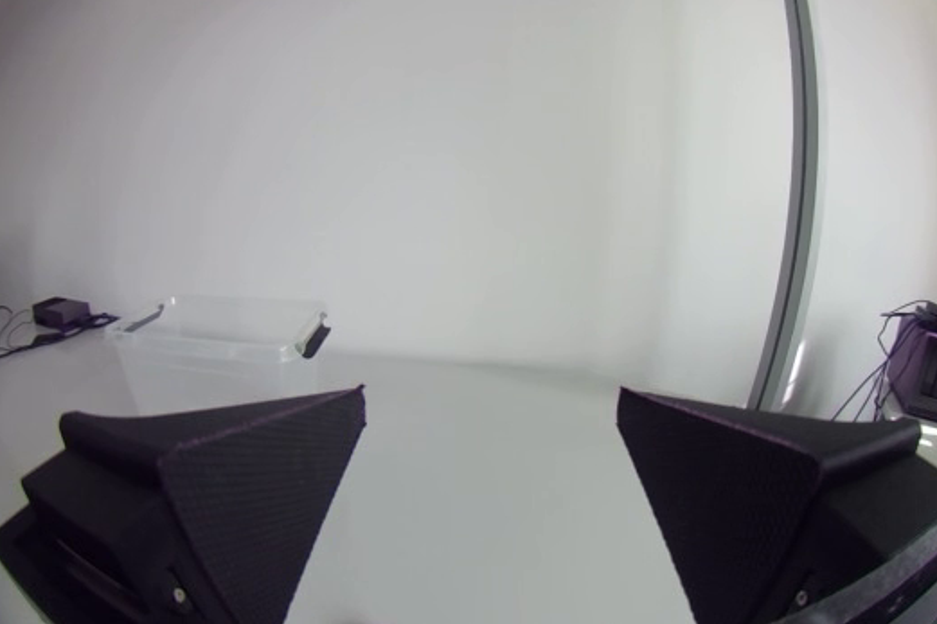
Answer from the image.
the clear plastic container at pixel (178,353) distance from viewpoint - 33.9 centimetres
